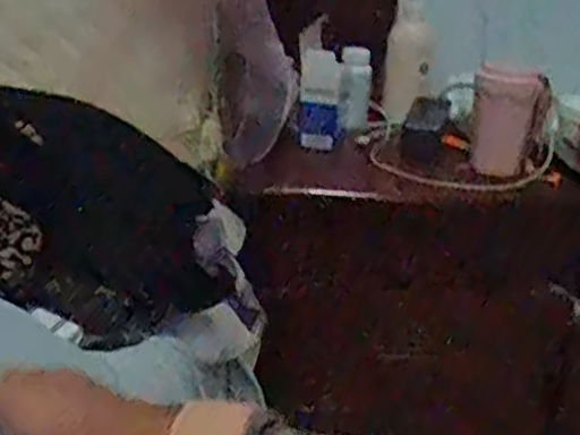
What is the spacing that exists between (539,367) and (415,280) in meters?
0.180

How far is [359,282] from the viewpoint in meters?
1.040

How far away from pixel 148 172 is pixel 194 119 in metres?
0.150

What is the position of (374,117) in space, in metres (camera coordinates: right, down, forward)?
(0.129, -0.153, 1.235)

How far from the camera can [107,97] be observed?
112.4 centimetres

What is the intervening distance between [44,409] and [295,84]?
74.2cm

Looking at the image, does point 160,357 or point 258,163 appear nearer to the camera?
point 160,357

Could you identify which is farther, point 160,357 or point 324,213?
point 324,213

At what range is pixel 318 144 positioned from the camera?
110.1 centimetres

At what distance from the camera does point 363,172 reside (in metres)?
1.087

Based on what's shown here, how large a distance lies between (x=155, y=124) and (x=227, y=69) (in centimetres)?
13.4

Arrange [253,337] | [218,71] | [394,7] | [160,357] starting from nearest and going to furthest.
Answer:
[160,357] → [253,337] → [218,71] → [394,7]

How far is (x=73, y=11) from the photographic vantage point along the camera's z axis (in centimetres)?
108.2

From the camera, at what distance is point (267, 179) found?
1.074 meters

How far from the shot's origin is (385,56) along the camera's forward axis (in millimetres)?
1237

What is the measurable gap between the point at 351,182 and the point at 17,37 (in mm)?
501

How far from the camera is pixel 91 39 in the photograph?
3.585 ft

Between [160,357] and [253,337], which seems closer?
[160,357]

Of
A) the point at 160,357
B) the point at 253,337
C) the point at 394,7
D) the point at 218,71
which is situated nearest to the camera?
the point at 160,357

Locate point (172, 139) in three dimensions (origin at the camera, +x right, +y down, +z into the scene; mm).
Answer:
(-162, -107, 1114)

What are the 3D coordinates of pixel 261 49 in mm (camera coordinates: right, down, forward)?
(-38, -224, 1075)

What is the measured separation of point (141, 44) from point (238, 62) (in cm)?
13.2

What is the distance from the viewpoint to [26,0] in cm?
109.1
